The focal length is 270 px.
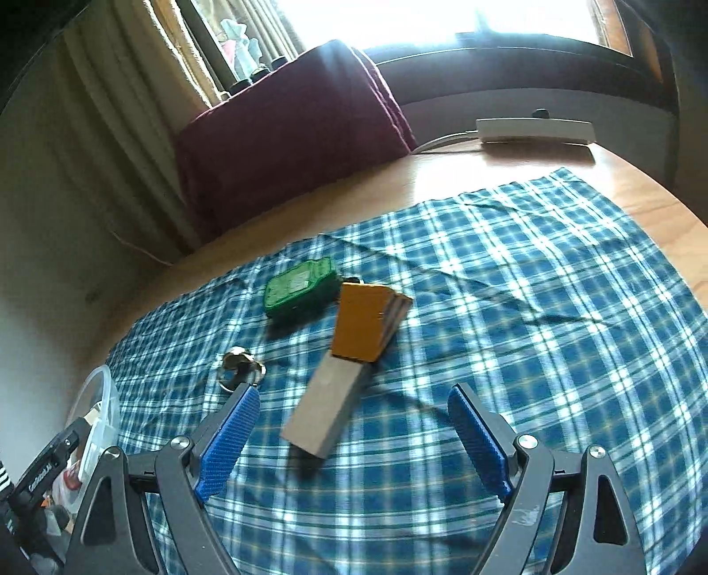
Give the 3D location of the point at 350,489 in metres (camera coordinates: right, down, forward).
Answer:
(-0.003, 0.095, 0.118)

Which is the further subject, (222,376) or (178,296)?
(178,296)

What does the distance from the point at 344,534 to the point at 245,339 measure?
6.65 inches

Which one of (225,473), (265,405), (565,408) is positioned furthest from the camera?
(265,405)

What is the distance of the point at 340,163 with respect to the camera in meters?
0.390

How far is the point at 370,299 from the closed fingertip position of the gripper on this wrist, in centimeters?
4.6

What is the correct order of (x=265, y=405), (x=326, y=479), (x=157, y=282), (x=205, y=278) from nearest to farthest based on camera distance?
1. (x=326, y=479)
2. (x=265, y=405)
3. (x=205, y=278)
4. (x=157, y=282)

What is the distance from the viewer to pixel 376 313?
0.490 ft

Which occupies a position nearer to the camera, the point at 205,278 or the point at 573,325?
the point at 573,325

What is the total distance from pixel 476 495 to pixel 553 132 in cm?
39.5

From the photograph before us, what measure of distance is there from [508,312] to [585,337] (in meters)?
0.052

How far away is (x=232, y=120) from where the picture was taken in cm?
35.8

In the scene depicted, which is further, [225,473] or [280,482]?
[280,482]

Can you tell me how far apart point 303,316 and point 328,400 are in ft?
0.268

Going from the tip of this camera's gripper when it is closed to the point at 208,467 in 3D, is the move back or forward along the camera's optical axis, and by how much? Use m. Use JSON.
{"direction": "back", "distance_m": 0.066}

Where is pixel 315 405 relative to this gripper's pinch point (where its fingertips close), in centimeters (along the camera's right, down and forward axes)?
(-2.3, 1.8, 1.3)

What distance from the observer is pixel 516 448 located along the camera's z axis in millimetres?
65

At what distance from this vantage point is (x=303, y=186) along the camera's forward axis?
426 mm

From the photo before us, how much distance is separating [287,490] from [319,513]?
0.082ft

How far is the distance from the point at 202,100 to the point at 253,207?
0.277 metres

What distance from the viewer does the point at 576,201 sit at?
0.168 m

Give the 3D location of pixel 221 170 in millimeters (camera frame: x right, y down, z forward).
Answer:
(-258, -259, 428)

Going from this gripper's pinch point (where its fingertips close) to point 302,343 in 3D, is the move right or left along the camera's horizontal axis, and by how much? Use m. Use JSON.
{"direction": "left", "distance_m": 0.040}

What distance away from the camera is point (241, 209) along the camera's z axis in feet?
1.583

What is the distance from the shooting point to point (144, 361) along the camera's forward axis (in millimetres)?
272

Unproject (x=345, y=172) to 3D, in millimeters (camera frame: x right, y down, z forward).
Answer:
(-17, -213, 398)

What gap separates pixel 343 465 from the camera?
0.129m
